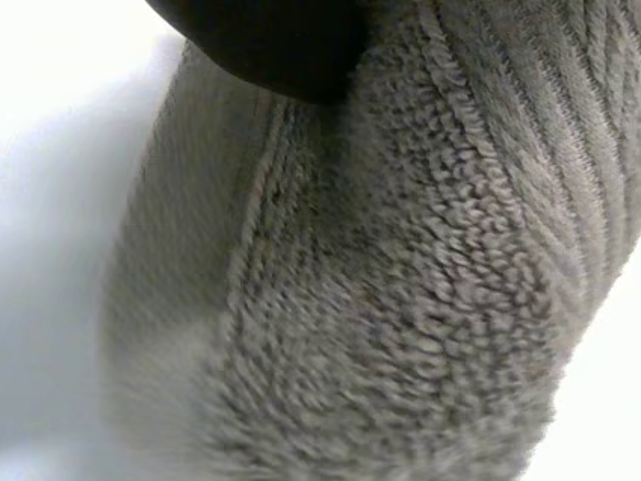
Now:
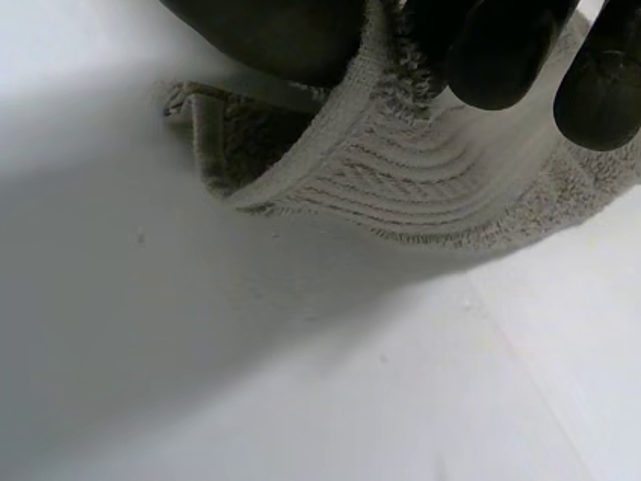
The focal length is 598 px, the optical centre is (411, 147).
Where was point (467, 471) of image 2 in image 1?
out of view
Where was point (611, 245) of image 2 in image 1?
out of view
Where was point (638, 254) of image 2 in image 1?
out of view
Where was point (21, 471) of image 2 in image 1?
out of view
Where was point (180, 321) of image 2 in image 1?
out of view
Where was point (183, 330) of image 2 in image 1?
out of view
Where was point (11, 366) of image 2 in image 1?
out of view
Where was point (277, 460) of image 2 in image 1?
out of view
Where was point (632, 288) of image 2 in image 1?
out of view
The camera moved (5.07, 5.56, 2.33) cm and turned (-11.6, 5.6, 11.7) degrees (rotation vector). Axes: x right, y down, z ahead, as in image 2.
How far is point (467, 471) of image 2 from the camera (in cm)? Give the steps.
Same point in image 1: out of view, so can't triangulate
Depth by eye ≈ 16.7 cm
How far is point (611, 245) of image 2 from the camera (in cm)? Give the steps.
Same point in image 1: out of view, so can't triangulate
Depth by eye ≈ 29.3 cm
